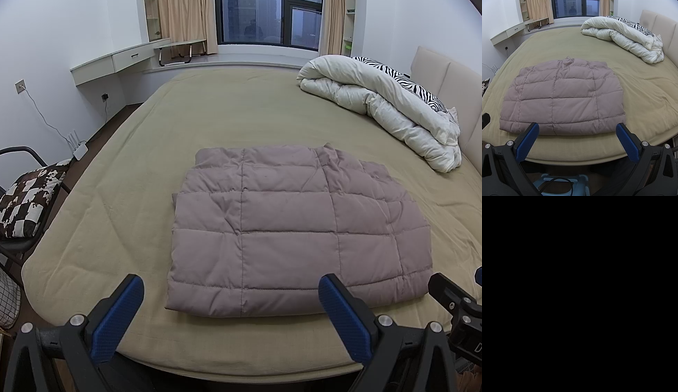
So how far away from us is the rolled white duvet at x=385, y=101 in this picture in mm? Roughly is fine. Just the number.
754
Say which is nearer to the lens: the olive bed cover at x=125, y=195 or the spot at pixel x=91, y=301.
spot at pixel x=91, y=301
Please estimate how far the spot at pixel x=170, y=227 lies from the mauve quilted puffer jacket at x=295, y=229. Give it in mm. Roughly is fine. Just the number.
239
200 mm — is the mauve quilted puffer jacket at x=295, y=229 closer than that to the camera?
No.
